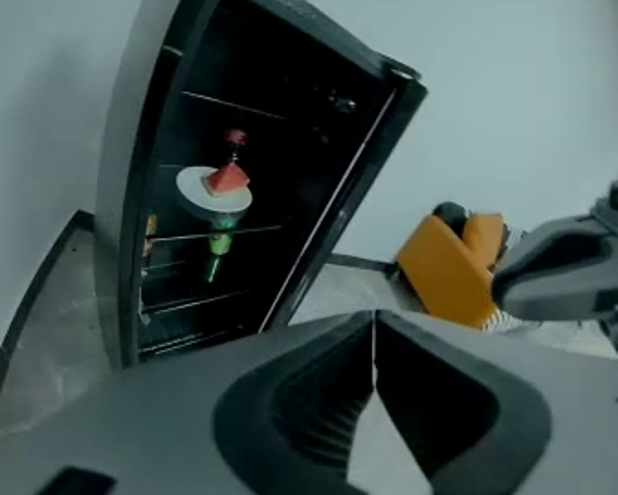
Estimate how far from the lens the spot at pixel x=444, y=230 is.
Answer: approximately 1.40 m
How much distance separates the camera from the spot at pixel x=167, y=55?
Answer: approximately 0.22 m
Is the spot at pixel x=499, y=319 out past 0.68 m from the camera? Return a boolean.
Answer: true
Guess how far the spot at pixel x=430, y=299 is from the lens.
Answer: approximately 1.51 m
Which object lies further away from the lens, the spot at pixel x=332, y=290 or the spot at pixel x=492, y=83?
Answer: the spot at pixel x=332, y=290
